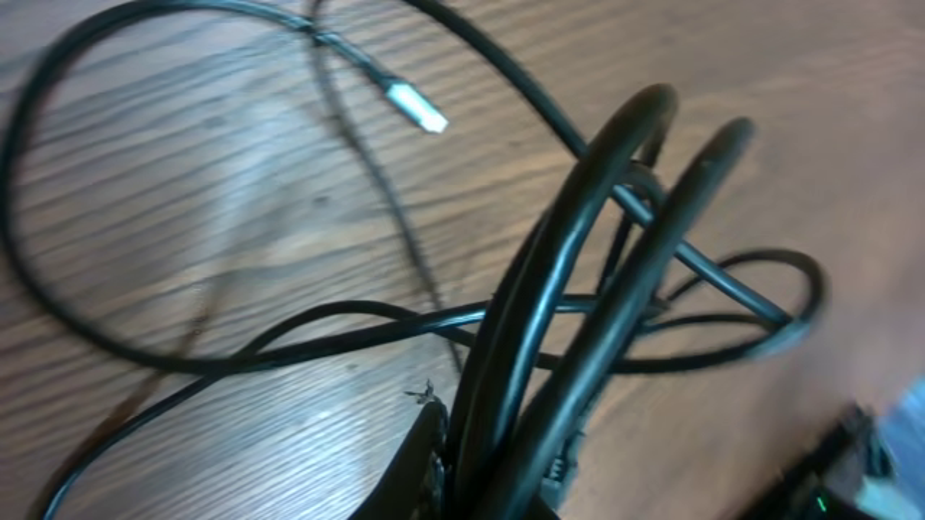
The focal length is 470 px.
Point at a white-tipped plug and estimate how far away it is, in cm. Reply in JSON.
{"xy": [402, 94], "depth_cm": 21.6}
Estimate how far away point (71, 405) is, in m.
0.17
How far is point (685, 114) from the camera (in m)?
0.31
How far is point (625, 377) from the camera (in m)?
0.32
